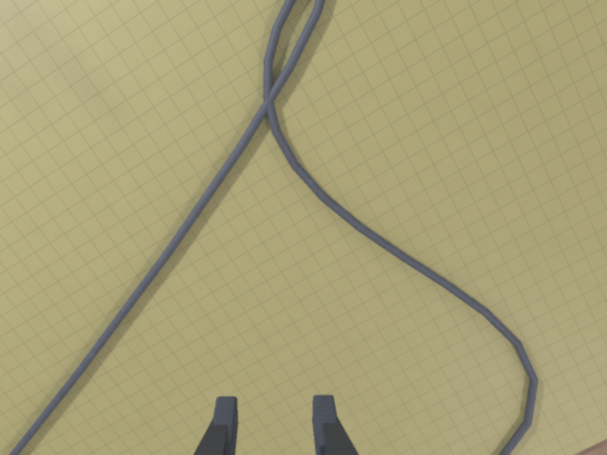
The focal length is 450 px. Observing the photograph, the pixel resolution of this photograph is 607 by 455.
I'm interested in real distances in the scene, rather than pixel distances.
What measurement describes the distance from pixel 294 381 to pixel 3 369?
14.0cm

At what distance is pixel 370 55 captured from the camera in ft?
0.605

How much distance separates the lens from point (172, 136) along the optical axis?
18.8 cm

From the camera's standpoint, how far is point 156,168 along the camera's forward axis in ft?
0.626

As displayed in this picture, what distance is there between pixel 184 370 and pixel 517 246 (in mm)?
165

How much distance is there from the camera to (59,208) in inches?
7.59

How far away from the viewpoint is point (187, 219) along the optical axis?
0.193 meters

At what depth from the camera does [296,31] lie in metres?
0.181

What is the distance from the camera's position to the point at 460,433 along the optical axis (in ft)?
0.751

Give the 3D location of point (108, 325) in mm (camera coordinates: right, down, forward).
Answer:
(-90, 45, 204)

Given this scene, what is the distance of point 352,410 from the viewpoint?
22.3cm

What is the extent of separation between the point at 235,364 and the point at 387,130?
12.9 cm

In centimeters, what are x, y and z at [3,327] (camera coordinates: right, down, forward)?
(-14.0, 4.7, 20.4)

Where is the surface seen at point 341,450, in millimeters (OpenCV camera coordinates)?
(9, 50, 101)

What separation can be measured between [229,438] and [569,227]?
177 mm

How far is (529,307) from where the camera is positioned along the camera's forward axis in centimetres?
21.4
